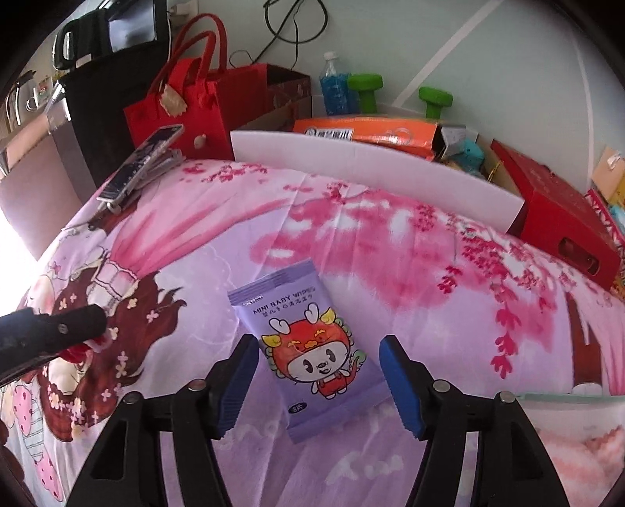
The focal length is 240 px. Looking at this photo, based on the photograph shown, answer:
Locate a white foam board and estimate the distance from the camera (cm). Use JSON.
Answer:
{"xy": [371, 171], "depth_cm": 26.0}

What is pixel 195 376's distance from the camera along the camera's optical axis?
0.124 meters

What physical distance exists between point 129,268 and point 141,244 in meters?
0.031

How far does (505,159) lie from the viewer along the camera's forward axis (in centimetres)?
31.3

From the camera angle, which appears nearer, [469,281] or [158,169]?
[469,281]

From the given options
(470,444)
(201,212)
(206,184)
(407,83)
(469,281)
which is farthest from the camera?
(407,83)

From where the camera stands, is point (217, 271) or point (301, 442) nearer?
point (301, 442)

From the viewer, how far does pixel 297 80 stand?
0.387 m

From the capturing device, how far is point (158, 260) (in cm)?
18.0

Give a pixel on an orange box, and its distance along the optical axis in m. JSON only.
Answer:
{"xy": [367, 132], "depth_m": 0.256}

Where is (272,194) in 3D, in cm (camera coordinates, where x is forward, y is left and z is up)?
(23.5, 4.5, 8.4)

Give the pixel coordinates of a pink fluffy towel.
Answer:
(578, 448)

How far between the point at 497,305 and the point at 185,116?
50.0 cm

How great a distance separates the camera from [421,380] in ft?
0.253

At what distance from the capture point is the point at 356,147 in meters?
0.247

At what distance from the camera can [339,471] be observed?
0.313 feet

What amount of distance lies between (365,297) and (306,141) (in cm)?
21.1

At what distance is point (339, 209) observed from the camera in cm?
22.0

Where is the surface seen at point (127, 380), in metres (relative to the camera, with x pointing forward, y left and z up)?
(0.115, 0.130, -0.072)

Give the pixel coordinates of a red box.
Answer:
[558, 218]

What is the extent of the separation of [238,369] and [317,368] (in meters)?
0.043
